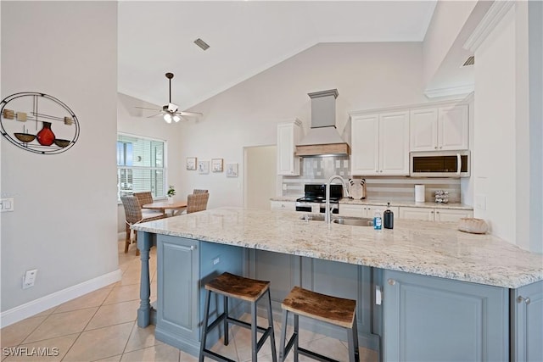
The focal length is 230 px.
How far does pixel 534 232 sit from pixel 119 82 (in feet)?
19.5

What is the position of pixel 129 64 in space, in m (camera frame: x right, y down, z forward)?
(-2.58, -2.11, 4.17)

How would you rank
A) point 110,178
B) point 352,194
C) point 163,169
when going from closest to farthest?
1. point 110,178
2. point 352,194
3. point 163,169

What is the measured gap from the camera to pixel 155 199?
18.6ft

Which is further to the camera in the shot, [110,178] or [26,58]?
[110,178]

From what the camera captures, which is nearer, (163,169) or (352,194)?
(352,194)

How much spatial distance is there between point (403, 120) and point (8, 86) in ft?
15.4

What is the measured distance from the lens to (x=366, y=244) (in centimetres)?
138

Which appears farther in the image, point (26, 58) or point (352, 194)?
point (352, 194)

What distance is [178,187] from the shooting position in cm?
613

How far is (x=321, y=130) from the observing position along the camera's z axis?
166 inches

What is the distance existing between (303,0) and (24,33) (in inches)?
132

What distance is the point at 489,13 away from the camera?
1433 millimetres

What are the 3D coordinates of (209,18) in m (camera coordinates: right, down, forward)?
(-0.97, -2.53, 3.55)

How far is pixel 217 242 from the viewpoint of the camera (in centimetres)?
151

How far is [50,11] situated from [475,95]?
3888 mm

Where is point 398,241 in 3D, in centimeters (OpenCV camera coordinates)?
(81, 38, 146)

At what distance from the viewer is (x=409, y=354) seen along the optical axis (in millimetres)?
1153

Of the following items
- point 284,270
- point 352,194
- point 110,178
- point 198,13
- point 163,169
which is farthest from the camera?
point 163,169

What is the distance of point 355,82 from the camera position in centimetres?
434

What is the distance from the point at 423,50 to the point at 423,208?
103 inches

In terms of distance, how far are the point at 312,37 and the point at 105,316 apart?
5.27m

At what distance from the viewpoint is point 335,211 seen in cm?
381
